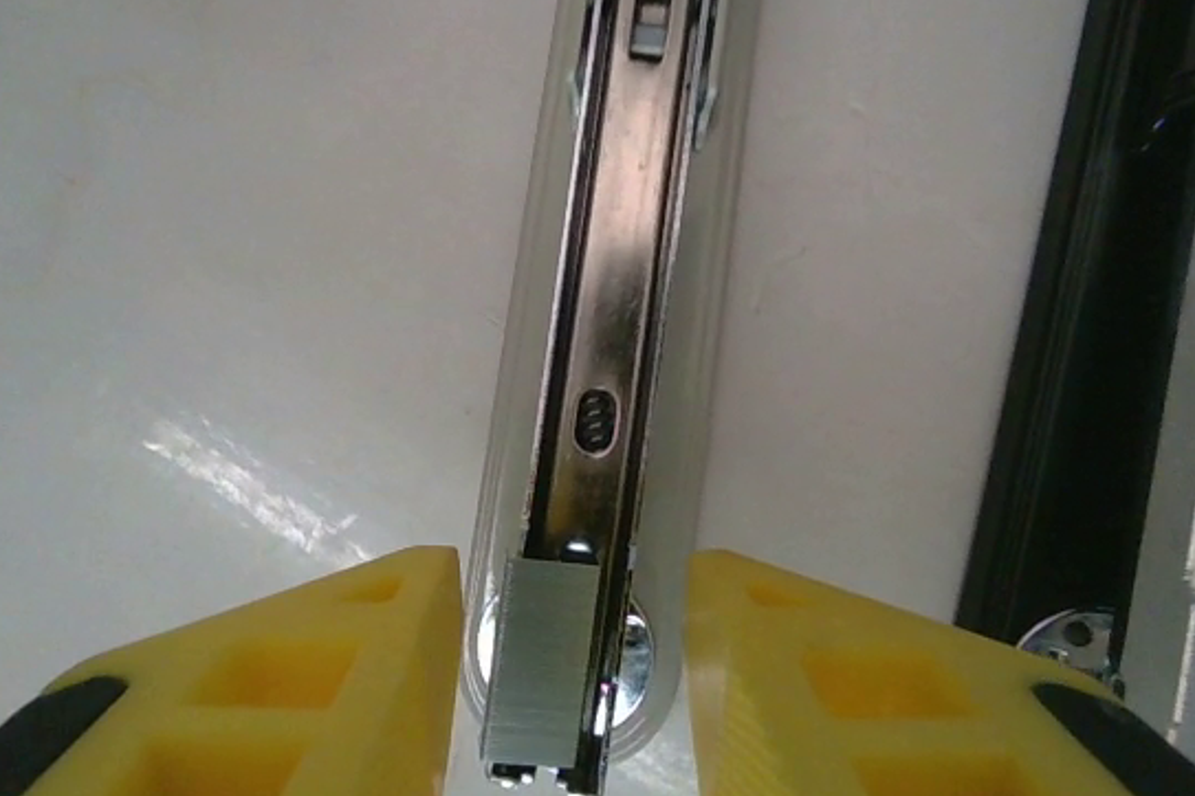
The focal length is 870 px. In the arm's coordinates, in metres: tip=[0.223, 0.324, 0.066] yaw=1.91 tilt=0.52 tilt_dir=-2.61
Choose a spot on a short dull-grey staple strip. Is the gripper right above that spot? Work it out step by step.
Short dull-grey staple strip: at (549, 689)
Spot straight below the gripper: (591, 537)
Offset right in the picture: about -0.005 m
Offset up in the picture: about -0.018 m
Picture right, in the arm's axes = (cos(yaw), sin(yaw)) = (cos(1.91), sin(1.91)) = (-0.333, 0.943)
Picture up, in the arm's axes = (-sin(yaw), cos(yaw)) = (-0.943, -0.333)
Move = offset right * picture right + offset up * picture up = -0.005 * (-0.333, 0.943) + (-0.018) * (-0.943, -0.333) = (0.019, 0.001) m
Goal = tip + move = (0.223, 0.324) + (0.019, 0.001) = (0.242, 0.325) m
Length of the move = sqrt(0.019^2 + 0.001^2) = 0.019 m
Lined up (within 0.02 m)? 0.019 < 0.02, so yes
